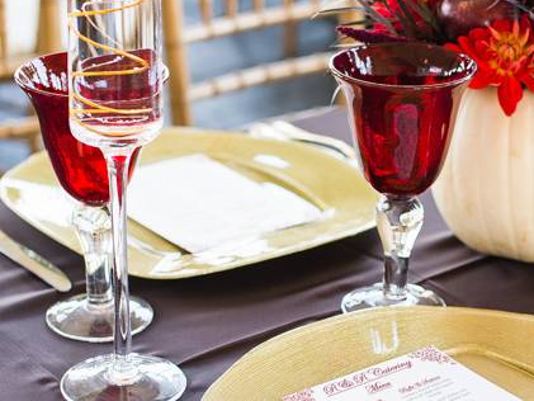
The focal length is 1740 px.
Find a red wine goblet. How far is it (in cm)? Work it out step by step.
Pixel: (86, 208)
Opposite edges: (46, 56), (107, 340)
Span in pixels = sqrt((107 - 46)^2 + (340 - 56)^2) = 290 px
Physical span: about 19.7 cm
Depth = focal length * physical span / span in pixels = 1740 * 19.7 / 290 = 118.2 cm
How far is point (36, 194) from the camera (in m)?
1.362
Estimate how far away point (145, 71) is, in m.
1.049
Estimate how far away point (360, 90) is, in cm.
115.7
